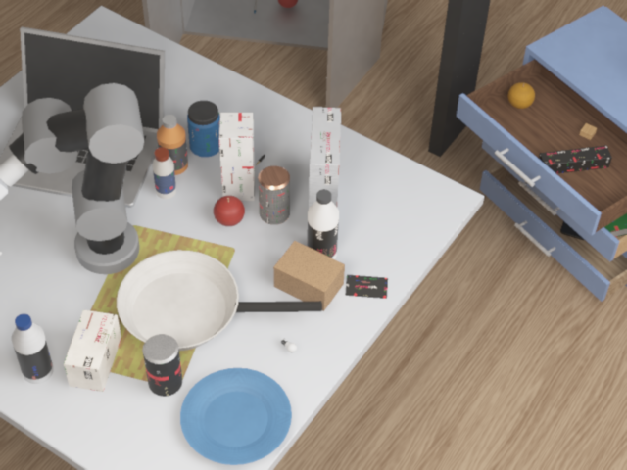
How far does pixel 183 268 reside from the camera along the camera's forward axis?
244.5 cm

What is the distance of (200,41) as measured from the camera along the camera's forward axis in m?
3.881

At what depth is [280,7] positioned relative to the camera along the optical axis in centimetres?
397.7

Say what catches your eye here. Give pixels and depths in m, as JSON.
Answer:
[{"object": "can", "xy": [274, 195], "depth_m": 2.460}, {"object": "box", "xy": [309, 274], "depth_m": 2.372}]

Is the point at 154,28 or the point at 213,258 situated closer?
the point at 213,258

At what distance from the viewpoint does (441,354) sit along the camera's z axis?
10.263 ft

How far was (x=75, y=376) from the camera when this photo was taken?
2.243 meters

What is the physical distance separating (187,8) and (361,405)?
5.094 ft

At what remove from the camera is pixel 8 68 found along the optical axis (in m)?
3.787

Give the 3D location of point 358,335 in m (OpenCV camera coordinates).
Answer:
(0.088, 0.199, 2.364)

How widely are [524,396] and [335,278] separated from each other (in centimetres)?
90.3

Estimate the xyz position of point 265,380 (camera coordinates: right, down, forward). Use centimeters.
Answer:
(-9.1, 27.8, 227.6)

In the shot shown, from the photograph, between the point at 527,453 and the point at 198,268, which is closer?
the point at 198,268

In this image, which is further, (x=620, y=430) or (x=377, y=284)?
(x=620, y=430)

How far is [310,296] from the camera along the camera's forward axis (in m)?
2.386

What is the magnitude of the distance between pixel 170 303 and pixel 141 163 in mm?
385

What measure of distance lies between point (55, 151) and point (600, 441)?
154.8 centimetres

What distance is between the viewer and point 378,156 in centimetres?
267.2
